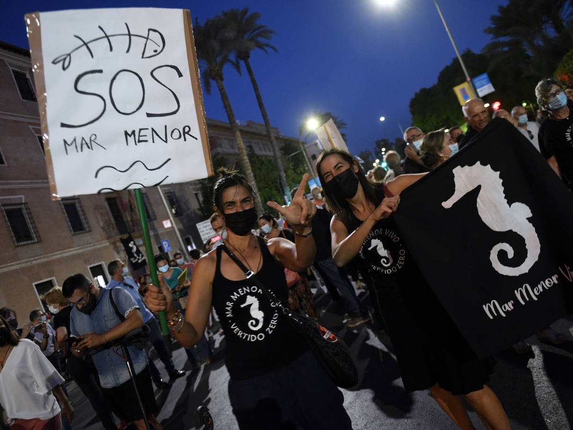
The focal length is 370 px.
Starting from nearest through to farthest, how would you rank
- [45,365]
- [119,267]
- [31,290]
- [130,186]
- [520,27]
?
[130,186], [45,365], [119,267], [31,290], [520,27]

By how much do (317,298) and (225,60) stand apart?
19.5m

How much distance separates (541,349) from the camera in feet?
11.3

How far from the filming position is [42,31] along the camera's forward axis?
6.71 ft

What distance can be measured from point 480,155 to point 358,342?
3686 mm

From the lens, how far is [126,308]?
12.2 ft

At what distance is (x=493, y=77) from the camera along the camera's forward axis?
38.1 m

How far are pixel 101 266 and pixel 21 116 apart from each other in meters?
9.36

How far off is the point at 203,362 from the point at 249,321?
5.55 metres

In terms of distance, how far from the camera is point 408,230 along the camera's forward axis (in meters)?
2.11

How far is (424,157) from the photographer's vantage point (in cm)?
413

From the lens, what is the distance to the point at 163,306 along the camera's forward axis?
196cm

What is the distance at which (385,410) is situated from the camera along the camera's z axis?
339cm

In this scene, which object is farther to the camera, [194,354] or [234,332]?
[194,354]

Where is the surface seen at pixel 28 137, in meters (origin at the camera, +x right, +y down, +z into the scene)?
(-14.00, -4.21, 20.36)

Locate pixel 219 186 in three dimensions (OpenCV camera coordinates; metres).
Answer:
(-0.43, -0.19, 2.39)

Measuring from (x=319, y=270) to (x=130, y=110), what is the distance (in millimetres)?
5075

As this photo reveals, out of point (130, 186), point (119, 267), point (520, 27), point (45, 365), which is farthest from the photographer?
point (520, 27)

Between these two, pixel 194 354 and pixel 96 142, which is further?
pixel 194 354

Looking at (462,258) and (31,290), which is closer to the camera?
(462,258)

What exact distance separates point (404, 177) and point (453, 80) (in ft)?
152

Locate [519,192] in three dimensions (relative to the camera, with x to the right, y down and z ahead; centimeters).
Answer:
(138, -13, 216)

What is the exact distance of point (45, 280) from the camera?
19160 mm
